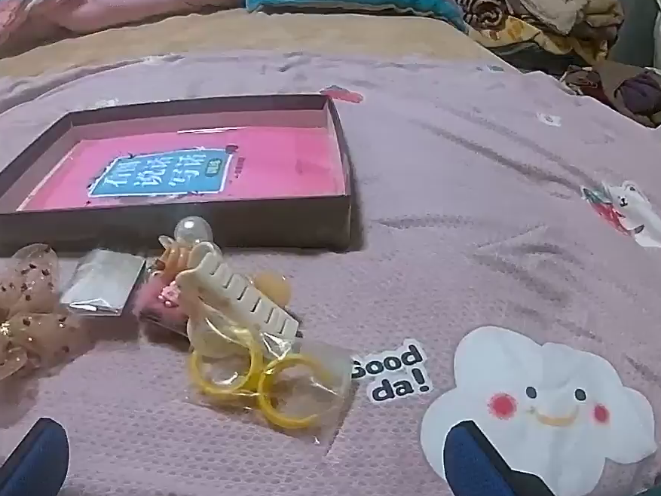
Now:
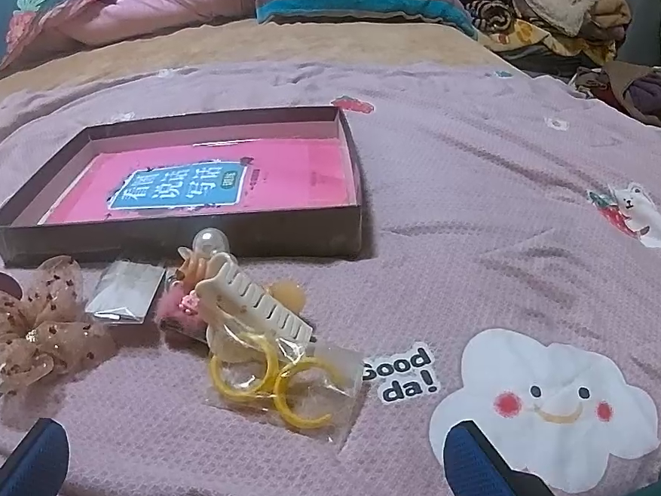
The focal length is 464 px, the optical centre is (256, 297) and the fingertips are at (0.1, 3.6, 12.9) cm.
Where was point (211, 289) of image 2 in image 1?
[192, 280]
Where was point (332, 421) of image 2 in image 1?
[319, 421]
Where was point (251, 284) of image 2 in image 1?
[234, 276]
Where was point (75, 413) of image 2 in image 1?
[49, 410]
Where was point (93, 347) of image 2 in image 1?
[69, 341]
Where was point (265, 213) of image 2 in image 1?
[250, 202]
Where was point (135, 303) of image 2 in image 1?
[113, 294]
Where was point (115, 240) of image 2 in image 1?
[94, 228]
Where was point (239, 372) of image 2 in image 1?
[221, 368]
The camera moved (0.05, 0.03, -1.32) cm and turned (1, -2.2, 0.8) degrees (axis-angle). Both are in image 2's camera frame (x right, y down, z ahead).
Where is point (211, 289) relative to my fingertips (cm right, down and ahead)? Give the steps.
Same point in image 1: (192, 280)
Lens distortion: small
With the camera's turn undone = (192, 280) rotated by (-1, 2.2, -0.8) degrees = (210, 289)
Shift in x = 210 − 211 = -1 px, too small to triangulate
Estimated depth ≈ 24.6 cm
Right of the camera = (x − centre x) × depth ÷ focal length = (211 − 256) × 24.6 ÷ 464 = -2.4 cm
Down from the camera = (y − centre y) × depth ÷ focal length = (289 − 297) × 24.6 ÷ 464 = -0.4 cm
Offset = (right, down, depth) − fingertips = (-2.4, -0.4, 24.6) − (0.1, 3.6, 12.9) = (-2.5, -4.0, 11.7) cm
Is that point where the fingertips would close? no
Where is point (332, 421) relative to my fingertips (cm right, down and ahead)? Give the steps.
Same point in image 1: (319, 421)
Lens distortion: small
With the camera's turn undone = (319, 421) rotated by (-1, 2.2, -0.8) degrees = (339, 429)
Shift in y = 429 − 421 = 8 px, too small to triangulate
Estimated depth ≈ 23.1 cm
Right of the camera ≈ 3.9 cm
Down from the camera ≈ 6.4 cm
Offset = (right, down, depth) − fingertips = (3.9, 6.4, 23.1) − (0.1, 3.6, 12.9) = (3.8, 2.8, 10.2) cm
Is that point where the fingertips would close? no
